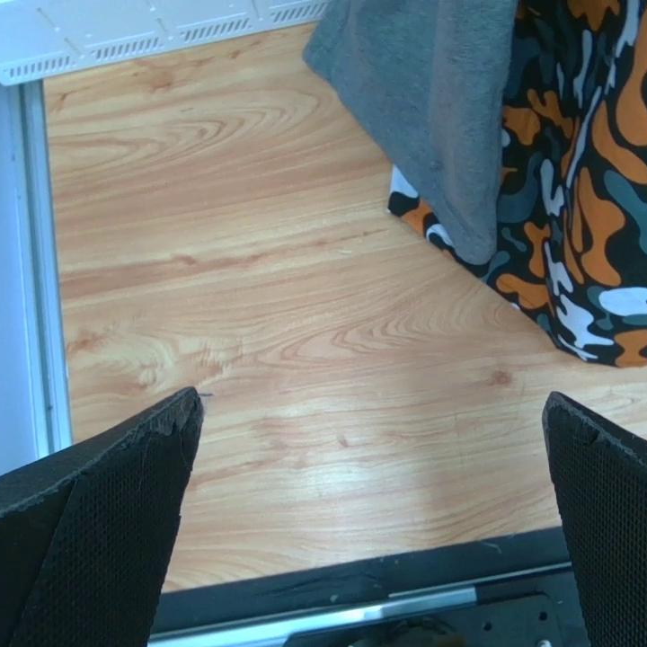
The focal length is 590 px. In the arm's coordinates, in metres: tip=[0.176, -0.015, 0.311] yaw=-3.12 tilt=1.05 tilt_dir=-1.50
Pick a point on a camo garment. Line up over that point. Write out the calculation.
Camo garment: at (639, 73)
Spot straight below the gripper: (402, 422)
Gap right in the image ≈ 0.098 m
Gap up in the image ≈ 0.131 m
Image right, in the arm's axes = (cos(yaw), sin(yaw)) = (cos(-3.12), sin(-3.12)) = (-1.000, -0.022)
Image up, in the arm's axes = (-sin(yaw), cos(yaw)) = (0.022, -1.000)
Move = gap right · image right + gap up · image up = 0.098 · (-1.000, -0.022) + 0.131 · (0.022, -1.000) = (-0.095, -0.133) m
New position = tip + move = (0.176, -0.015) + (-0.095, -0.133) = (0.081, -0.148) m
Distance to move = √((-0.095)² + (-0.133)²) = 0.163 m
Lined up before moving (within 0.02 m)? 0.163 ≥ 0.02, so no
